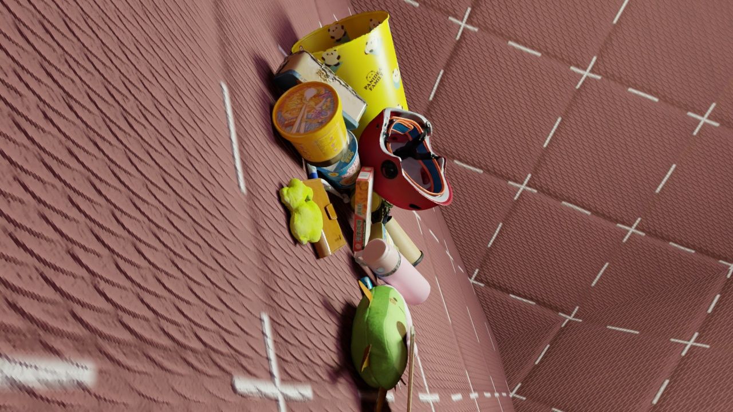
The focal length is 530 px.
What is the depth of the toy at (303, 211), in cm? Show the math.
Opposite edges: (292, 178), (313, 243)
True size across the line of sight ~ 10.4 cm
Size in pixels = sqrt((313 - 292)**2 + (243 - 178)**2) = 68 px
Depth = focal length * true size / size in pixels = 530 * 10.4 / 68 = 81.1 cm
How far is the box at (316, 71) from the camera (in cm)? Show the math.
Opposite edges: (281, 63), (364, 111)
True size across the line of sight ~ 17.9 cm
Size in pixels = sqrt((364 - 281)**2 + (111 - 63)**2) = 96 px
Depth = focal length * true size / size in pixels = 530 * 17.9 / 96 = 98.8 cm
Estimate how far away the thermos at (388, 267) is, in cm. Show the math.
Opposite edges: (365, 246), (428, 297)
True size across the line of sight ~ 16.6 cm
Size in pixels = sqrt((428 - 365)**2 + (297 - 246)**2) = 81 px
Depth = focal length * true size / size in pixels = 530 * 16.6 / 81 = 108.6 cm
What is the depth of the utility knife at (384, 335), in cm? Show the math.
Opposite edges: (385, 285), (377, 388)
True size across the line of sight ~ 19.7 cm
Size in pixels = sqrt((385 - 377)**2 + (388 - 285)**2) = 103 px
Depth = focal length * true size / size in pixels = 530 * 19.7 / 103 = 101.4 cm
